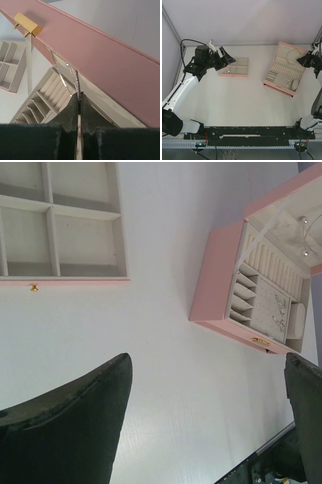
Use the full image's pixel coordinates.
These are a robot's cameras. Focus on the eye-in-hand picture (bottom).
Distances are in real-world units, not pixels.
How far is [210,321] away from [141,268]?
132mm

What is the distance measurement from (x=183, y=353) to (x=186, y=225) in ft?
0.692

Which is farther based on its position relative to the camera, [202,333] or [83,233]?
[202,333]

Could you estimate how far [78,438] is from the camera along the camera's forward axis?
0.306 feet

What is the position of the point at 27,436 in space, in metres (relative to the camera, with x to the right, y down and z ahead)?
(-0.029, 0.025, 0.070)

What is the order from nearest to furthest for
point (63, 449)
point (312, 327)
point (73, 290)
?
point (63, 449) → point (73, 290) → point (312, 327)

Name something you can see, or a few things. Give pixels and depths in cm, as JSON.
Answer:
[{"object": "pink compartment tray", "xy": [121, 236], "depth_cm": 39.1}]

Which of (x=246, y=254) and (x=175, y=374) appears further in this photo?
(x=175, y=374)

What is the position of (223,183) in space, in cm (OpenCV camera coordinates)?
(11.8, -26.4, 53.3)

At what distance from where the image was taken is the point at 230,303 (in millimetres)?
416

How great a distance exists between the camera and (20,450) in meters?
0.068

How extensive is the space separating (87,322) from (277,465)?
0.500 meters

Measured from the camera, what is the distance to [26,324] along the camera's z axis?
349mm

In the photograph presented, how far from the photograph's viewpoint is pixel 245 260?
0.462 m

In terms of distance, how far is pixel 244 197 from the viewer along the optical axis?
0.569 meters

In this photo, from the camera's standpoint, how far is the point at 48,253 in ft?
1.177

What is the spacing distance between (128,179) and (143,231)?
0.246 ft

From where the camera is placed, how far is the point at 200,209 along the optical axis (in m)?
0.499
